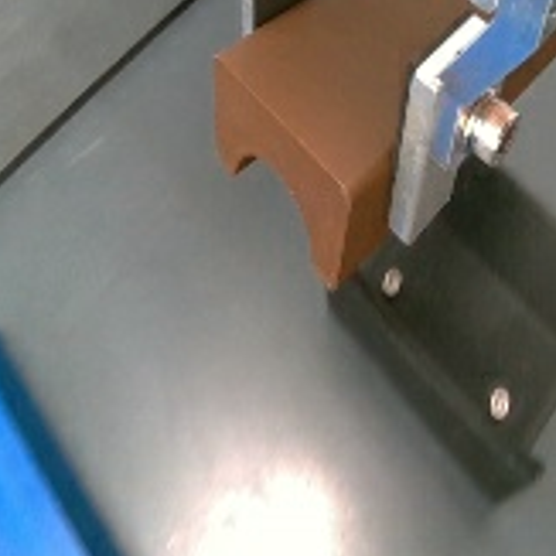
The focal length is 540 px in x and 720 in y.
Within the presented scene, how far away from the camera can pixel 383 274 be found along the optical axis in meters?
0.31

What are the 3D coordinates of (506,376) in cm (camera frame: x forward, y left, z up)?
(28.5, -12.4, -4.0)

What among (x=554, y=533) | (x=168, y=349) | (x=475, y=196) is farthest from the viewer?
(x=168, y=349)

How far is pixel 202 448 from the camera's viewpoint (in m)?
0.30

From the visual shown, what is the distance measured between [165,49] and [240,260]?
0.15 metres

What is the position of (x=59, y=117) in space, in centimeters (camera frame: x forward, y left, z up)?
(38.0, 15.3, 8.5)

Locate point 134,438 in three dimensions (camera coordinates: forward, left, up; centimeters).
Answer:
(30.9, 8.0, -6.7)

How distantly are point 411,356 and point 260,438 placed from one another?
0.319ft

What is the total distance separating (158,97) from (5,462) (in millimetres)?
206

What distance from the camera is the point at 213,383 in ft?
1.03

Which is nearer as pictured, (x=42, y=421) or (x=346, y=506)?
(x=346, y=506)

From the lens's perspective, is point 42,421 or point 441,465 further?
point 42,421

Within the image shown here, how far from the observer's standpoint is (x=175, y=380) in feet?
1.04

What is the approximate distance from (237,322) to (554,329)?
0.18m

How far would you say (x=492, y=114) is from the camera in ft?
0.33

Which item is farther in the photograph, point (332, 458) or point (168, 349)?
point (168, 349)

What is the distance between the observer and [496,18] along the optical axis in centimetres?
9.5

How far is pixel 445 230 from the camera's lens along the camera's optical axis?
0.32 m

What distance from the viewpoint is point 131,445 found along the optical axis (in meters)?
0.31

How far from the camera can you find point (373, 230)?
132 mm

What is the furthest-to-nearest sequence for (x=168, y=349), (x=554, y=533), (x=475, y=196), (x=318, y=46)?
1. (x=168, y=349)
2. (x=475, y=196)
3. (x=554, y=533)
4. (x=318, y=46)

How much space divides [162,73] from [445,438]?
268 millimetres

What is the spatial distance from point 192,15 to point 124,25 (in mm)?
51
